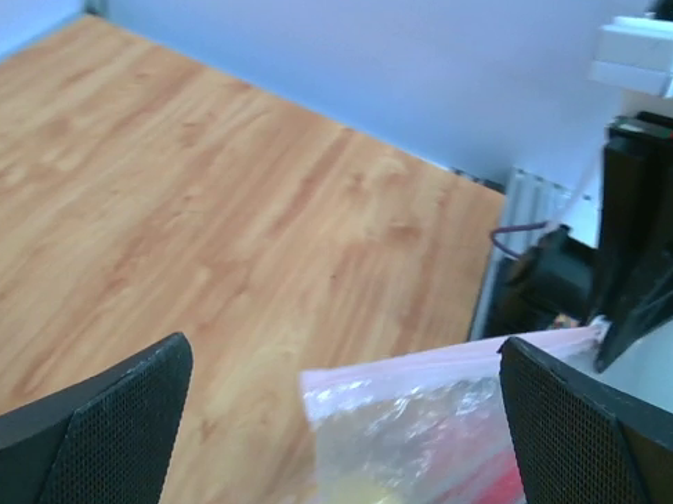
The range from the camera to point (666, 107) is 0.243 m.
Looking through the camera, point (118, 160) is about 0.673 m away.
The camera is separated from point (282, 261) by 0.625 m.
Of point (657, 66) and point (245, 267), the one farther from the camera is point (245, 267).
